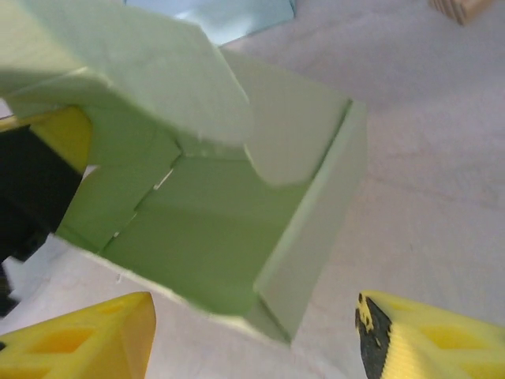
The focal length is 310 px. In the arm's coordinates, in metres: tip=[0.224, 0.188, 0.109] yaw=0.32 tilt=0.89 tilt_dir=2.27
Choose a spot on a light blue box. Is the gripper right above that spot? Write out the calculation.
Light blue box: pixel (226, 20)
Spot straight below the gripper: (266, 306)
Gap right in the picture ≈ -0.052 m
Gap up in the picture ≈ 0.212 m
Picture right, in the arm's axes = (cos(yaw), sin(yaw)) = (cos(0.32), sin(0.32)) = (0.949, 0.315)
Picture up, in the arm's axes = (-sin(yaw), cos(yaw)) = (-0.315, 0.949)
Move = gap right × picture right + gap up × picture up = -0.052 × (0.949, 0.315) + 0.212 × (-0.315, 0.949) = (-0.116, 0.185) m
Target = tip + move = (0.224, 0.188) + (-0.116, 0.185) = (0.108, 0.373) m
Distance to move = √((-0.116)² + 0.185²) = 0.218 m
Lined up (within 0.02 m)? 0.218 ≥ 0.02, so no
